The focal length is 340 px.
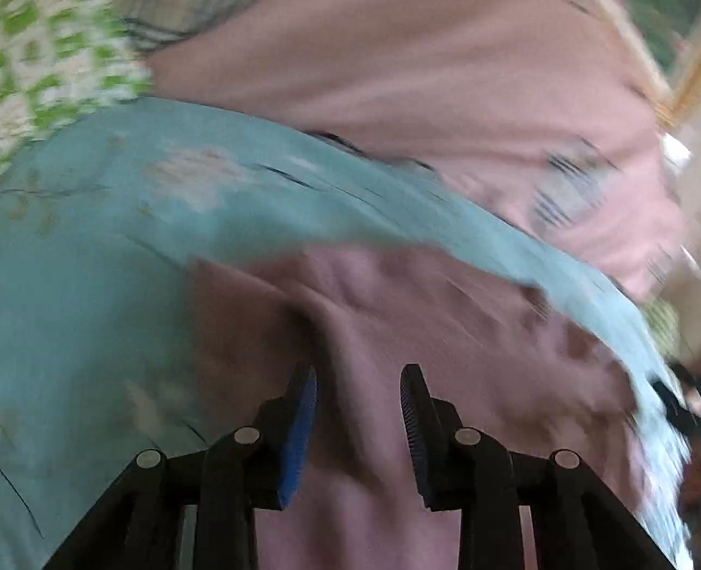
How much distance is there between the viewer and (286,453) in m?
0.07

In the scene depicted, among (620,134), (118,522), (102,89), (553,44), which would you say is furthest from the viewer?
(620,134)

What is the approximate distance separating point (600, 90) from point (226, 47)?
436mm

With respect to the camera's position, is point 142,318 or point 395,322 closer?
point 142,318

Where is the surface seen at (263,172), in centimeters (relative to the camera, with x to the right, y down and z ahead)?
(-7.1, -9.1, 25.6)

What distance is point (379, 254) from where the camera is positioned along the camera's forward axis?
25.5 cm

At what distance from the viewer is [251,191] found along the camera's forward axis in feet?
0.79

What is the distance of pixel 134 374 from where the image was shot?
0.15 meters

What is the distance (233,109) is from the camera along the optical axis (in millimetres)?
293

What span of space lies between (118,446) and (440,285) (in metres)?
0.25

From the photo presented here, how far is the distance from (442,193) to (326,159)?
0.496 feet

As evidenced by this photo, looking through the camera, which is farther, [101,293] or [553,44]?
[553,44]

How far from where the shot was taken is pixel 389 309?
0.23 meters

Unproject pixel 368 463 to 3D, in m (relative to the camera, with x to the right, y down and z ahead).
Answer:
(0.009, 0.090, 0.153)

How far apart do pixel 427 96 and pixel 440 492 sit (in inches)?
13.76

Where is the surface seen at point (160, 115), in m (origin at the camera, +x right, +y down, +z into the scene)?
(-0.168, -0.148, 0.235)

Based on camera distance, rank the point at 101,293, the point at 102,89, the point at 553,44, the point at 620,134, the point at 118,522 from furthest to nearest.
the point at 620,134 → the point at 553,44 → the point at 102,89 → the point at 101,293 → the point at 118,522

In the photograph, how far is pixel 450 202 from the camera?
0.37m

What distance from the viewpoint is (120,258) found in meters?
0.17

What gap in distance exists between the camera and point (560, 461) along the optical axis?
63 millimetres

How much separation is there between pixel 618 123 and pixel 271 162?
0.53m

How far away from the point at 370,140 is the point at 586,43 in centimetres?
30.9

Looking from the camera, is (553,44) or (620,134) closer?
(553,44)
